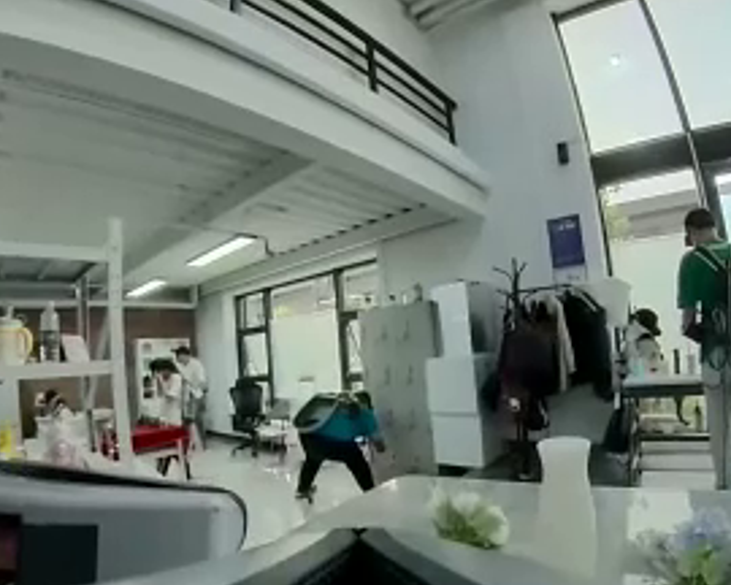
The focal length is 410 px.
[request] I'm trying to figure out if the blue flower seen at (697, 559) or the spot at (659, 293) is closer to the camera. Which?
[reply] blue flower seen at (697, 559)
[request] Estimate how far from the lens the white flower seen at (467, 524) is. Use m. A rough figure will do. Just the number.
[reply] 0.67
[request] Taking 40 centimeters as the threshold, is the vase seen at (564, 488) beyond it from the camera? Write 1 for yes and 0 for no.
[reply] 1
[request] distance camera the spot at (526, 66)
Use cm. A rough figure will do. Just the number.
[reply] 375
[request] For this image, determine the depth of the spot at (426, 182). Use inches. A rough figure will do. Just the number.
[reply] 124
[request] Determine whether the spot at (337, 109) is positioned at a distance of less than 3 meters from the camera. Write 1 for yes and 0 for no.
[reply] 1
